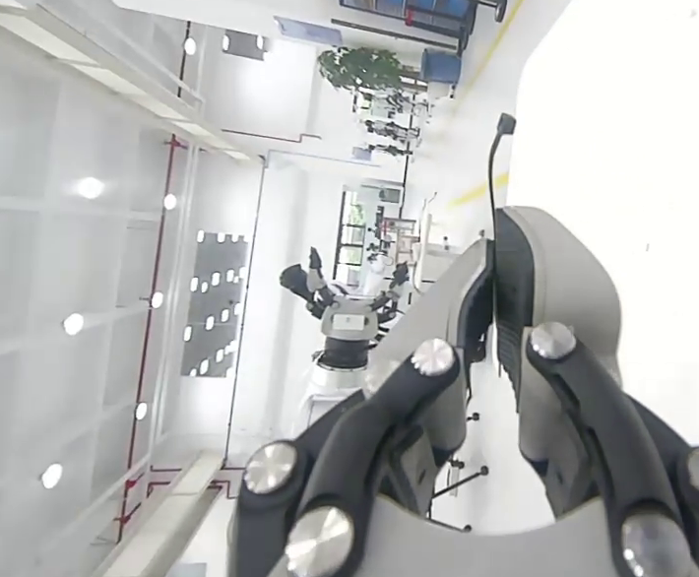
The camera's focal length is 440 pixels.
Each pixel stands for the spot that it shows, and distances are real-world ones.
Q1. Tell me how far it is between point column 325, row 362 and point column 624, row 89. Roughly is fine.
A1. It comes to 51 cm.

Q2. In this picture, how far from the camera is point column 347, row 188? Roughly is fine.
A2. 700 cm from the camera.

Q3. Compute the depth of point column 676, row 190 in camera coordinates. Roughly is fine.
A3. Roughly 29 cm from the viewpoint.

